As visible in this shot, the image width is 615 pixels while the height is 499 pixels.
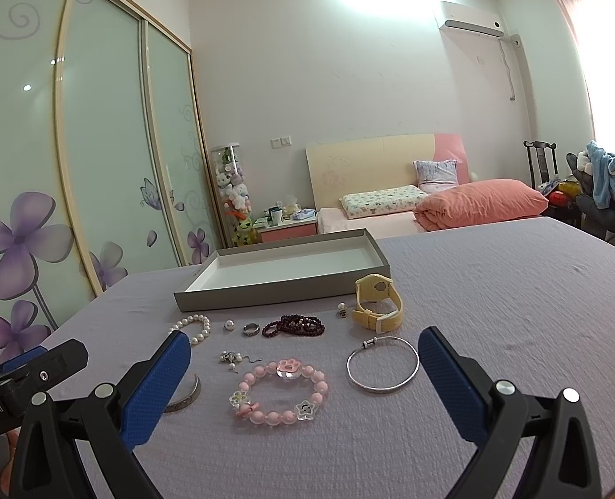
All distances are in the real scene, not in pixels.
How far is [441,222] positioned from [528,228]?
863 millimetres

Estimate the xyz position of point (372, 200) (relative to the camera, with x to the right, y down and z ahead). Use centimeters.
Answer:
(49.5, -37.2, 201.8)

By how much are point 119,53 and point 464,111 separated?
9.422 feet

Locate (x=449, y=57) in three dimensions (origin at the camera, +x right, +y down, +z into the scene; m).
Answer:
(1.418, -1.917, 1.962)

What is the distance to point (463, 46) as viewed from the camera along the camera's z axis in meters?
1.903

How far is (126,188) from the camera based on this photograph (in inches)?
46.03

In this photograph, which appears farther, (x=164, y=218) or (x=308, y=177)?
(x=308, y=177)

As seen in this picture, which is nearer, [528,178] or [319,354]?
[319,354]

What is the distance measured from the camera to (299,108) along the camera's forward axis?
7.146ft

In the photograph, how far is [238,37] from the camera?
1954 mm

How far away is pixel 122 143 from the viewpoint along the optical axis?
1135mm

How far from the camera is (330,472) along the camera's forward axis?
0.459 feet

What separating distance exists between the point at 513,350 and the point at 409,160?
2.327m

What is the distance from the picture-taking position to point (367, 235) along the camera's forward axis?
53.7 cm

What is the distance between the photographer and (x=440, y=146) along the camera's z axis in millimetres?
2186

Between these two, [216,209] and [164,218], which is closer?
[164,218]

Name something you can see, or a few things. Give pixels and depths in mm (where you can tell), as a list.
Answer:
- salmon quilt (483, 203): 1144 mm
- pink bead bracelet (281, 392)
- thin silver bangle (382, 370)
- yellow watch (379, 303): 341 mm
- ring (251, 328)
- dark red bead string (293, 326)

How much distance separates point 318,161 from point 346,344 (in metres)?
2.153
